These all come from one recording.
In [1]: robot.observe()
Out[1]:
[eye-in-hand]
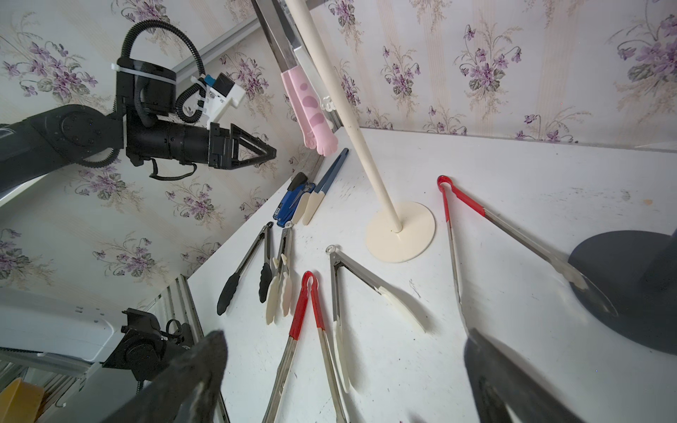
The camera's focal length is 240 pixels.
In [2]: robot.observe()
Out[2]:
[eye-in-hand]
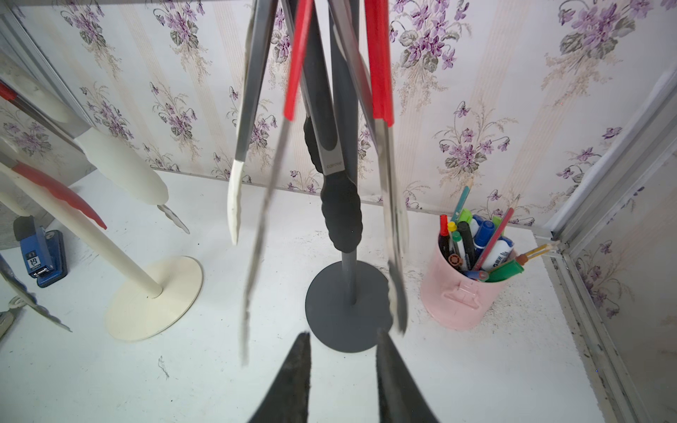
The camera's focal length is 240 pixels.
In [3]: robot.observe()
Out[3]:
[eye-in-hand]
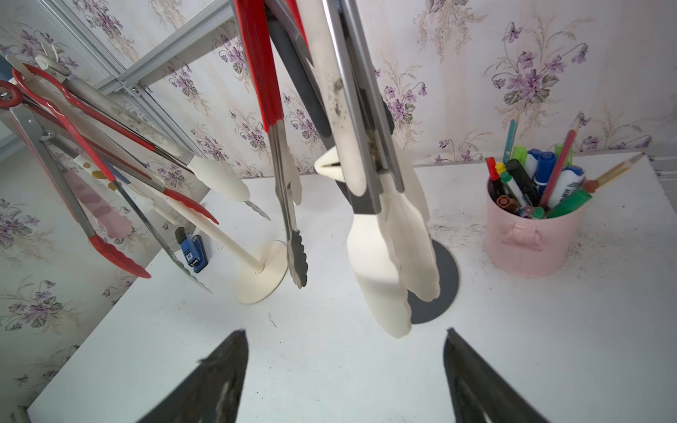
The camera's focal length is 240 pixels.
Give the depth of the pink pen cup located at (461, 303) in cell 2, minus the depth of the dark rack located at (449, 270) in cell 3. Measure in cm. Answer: -6.5 centimetres
